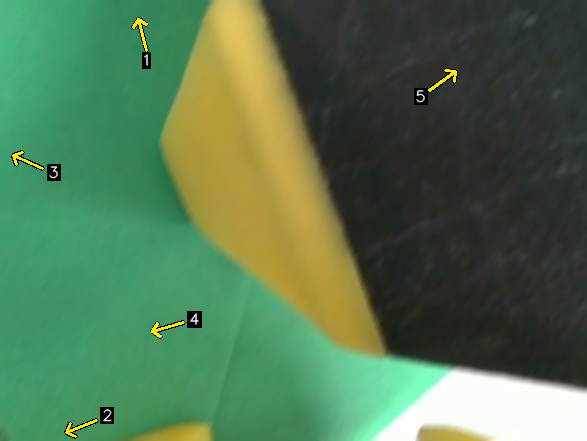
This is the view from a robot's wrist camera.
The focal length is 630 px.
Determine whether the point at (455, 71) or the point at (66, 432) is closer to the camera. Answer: point at (455, 71)
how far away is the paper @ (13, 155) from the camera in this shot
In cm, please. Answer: 7.7
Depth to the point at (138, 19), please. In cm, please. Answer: 8.3
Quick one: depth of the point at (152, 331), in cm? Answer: 8.8
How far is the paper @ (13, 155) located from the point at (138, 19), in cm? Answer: 2.4
